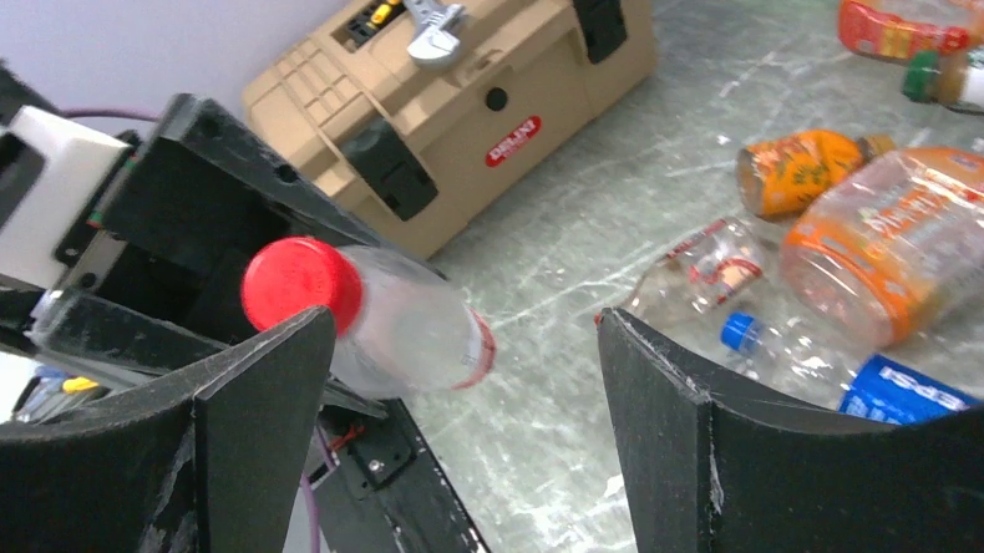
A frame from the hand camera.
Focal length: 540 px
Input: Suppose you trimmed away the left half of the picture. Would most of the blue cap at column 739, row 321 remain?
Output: Yes.
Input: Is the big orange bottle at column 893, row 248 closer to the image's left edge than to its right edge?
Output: No.
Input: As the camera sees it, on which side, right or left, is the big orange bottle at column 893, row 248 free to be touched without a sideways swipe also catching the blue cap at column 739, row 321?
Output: Right.
